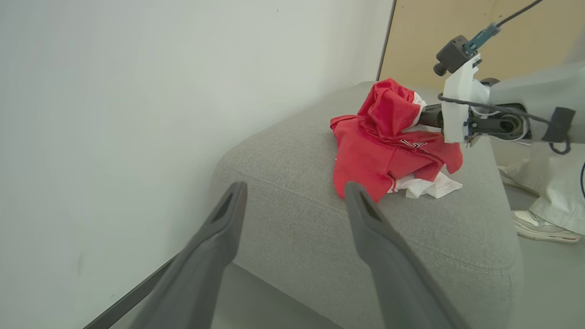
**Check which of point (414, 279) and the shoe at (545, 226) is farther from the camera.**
The shoe at (545, 226).

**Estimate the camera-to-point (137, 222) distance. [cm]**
49.9 cm.

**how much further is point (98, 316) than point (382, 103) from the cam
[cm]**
14.8 cm.

